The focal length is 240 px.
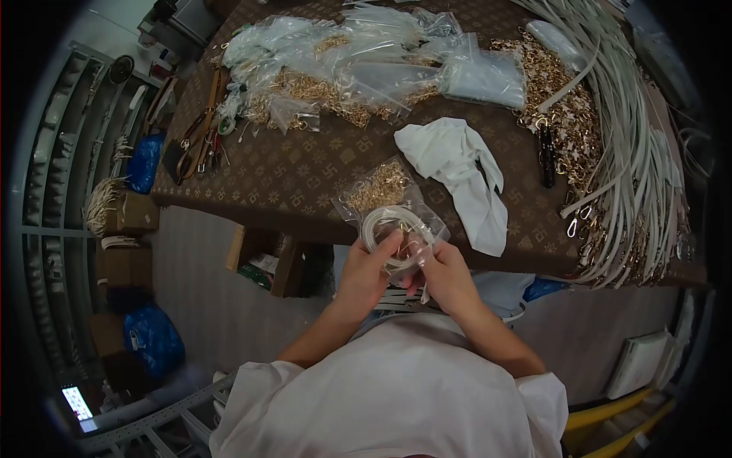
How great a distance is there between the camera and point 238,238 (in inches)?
41.05

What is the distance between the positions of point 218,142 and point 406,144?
413 millimetres

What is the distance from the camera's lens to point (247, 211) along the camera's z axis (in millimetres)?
403

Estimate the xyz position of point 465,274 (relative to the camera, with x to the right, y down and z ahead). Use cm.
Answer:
(11.1, 4.9, 24.0)

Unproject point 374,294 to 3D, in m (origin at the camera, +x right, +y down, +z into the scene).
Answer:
(0.011, 0.080, 0.285)

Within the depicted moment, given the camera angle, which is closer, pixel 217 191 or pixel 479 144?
pixel 479 144

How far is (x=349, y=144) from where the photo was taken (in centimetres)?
35.2

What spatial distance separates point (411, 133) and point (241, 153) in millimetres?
330

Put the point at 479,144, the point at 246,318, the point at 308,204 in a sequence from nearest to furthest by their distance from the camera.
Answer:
the point at 479,144
the point at 308,204
the point at 246,318

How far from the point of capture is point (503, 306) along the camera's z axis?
43.6 centimetres

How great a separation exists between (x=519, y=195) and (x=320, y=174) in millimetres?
306

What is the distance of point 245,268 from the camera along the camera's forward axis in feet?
3.40

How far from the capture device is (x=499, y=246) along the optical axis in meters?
0.29

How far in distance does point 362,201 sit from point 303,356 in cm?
25.2

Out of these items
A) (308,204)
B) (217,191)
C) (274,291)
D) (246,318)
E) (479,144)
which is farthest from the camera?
(246,318)

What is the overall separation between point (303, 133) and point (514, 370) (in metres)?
0.48

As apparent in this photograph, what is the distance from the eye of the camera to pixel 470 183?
29.6 cm

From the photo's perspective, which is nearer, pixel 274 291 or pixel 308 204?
pixel 308 204

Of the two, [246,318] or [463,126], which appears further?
[246,318]

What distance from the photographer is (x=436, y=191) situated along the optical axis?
0.32 m

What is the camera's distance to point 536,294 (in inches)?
33.76

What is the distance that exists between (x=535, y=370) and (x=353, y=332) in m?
0.27

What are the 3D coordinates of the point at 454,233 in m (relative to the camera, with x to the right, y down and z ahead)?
(0.121, 0.005, 0.303)
